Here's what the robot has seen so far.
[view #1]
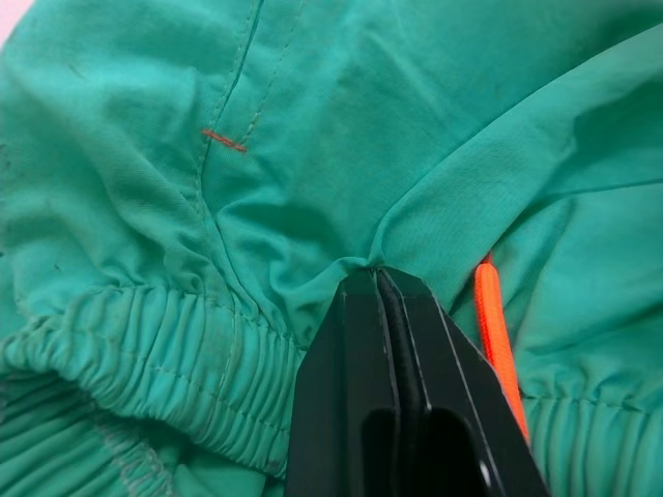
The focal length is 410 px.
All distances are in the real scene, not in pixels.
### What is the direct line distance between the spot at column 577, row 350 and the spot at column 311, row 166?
Estimated: 70mm.

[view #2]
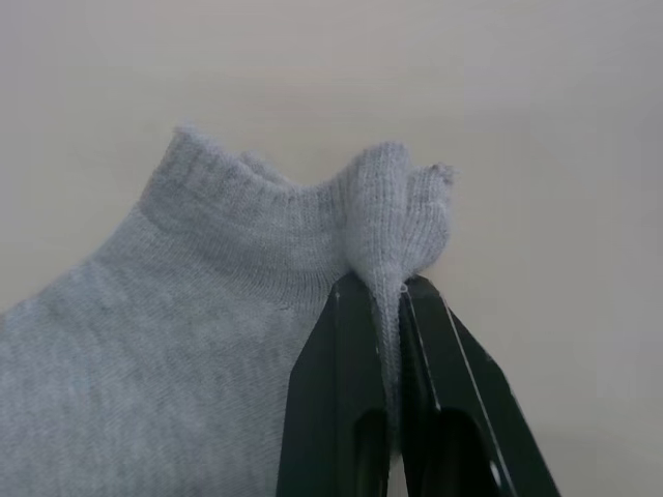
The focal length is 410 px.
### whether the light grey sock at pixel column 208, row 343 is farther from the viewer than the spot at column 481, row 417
yes

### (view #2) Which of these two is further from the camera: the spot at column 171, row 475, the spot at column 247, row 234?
The spot at column 247, row 234 is the farther one.

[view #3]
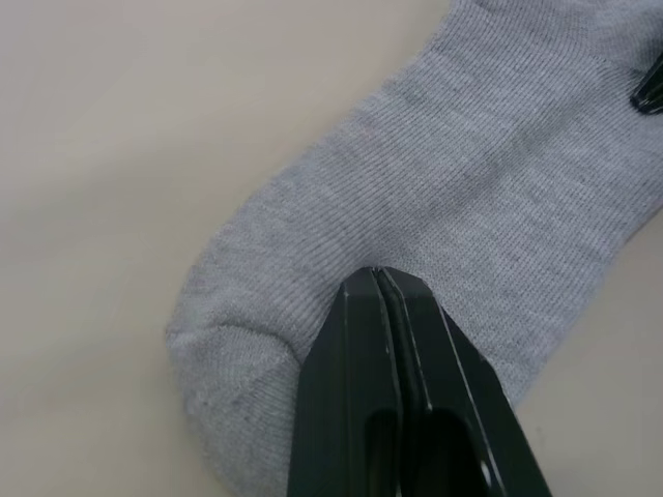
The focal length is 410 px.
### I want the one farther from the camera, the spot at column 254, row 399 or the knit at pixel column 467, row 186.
The knit at pixel column 467, row 186.

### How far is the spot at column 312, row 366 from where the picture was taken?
Approximately 66mm.

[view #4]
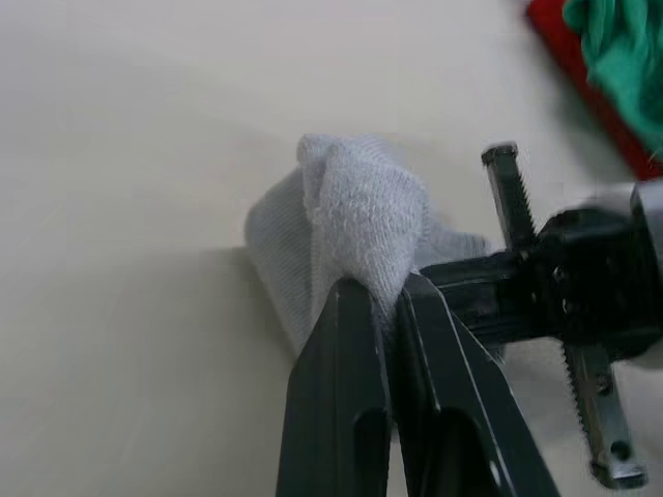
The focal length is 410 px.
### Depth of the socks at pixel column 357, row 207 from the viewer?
That's 88mm.

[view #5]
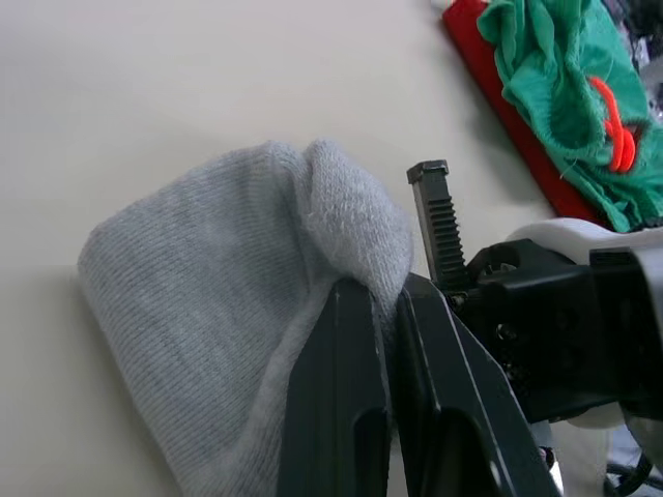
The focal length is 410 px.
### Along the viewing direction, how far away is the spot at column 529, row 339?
I'd estimate 99mm.

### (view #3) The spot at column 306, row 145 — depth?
Maybe 109mm.

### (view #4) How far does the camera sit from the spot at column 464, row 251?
I'd estimate 151mm.

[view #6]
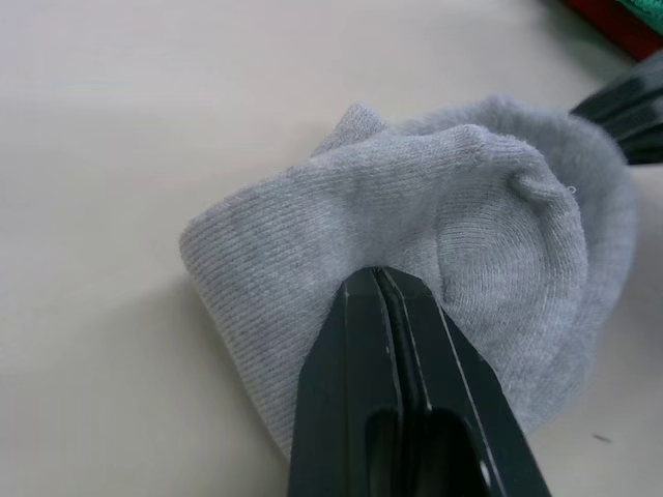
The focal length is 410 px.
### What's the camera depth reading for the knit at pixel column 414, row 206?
94mm.

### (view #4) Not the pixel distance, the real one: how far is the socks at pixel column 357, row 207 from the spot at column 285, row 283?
I'd say 49mm.

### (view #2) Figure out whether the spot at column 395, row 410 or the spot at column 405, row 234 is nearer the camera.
Should be the spot at column 395, row 410.

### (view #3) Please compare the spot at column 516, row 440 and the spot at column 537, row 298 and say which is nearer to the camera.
The spot at column 516, row 440 is the nearer one.

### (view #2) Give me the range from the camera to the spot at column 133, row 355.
It's 89mm away.

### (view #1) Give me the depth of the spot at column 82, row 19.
Roughly 83mm.

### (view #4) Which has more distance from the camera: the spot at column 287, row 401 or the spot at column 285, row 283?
The spot at column 285, row 283 is more distant.

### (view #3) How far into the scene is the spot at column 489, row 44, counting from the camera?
107mm from the camera.

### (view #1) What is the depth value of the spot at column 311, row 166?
94mm.

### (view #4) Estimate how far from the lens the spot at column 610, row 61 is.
The depth is 287mm.

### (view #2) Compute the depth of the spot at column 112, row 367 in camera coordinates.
Estimated at 88mm.

